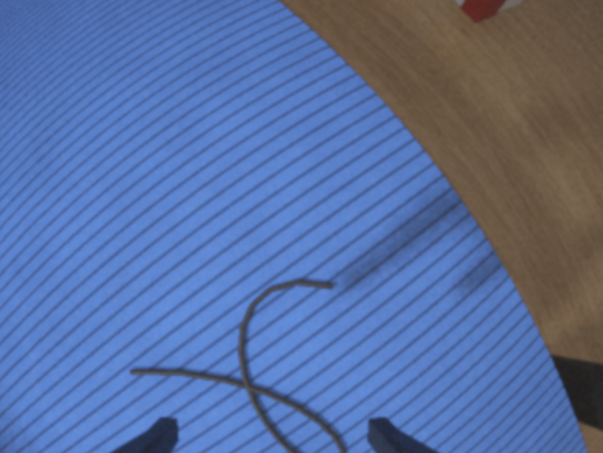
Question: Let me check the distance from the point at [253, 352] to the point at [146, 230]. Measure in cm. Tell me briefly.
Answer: Straight line: 11.5 cm.

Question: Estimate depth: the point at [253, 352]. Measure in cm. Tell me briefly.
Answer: Around 23.1 cm.

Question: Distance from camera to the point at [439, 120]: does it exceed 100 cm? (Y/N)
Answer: Y

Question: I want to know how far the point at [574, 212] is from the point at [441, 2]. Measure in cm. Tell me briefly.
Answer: Somewhere around 113.2 cm.

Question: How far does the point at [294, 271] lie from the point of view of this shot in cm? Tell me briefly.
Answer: That's 24.4 cm.

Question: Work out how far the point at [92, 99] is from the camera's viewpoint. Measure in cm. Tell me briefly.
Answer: 26.4 cm.

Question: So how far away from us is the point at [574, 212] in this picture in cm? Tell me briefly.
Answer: The depth is 128.3 cm.

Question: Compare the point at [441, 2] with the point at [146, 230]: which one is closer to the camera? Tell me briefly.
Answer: The point at [146, 230], by the look of it.

